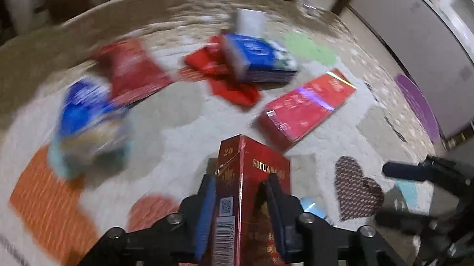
Query: For a narrow frame that holds only half the photo, left or right, which half should go in so the red bag located at (x=133, y=69) is excluded?
Result: right
Query: Which side should I shove the red bag located at (x=133, y=69) from, right or left, so it slides out of the frame across the closer side edge?
Result: right
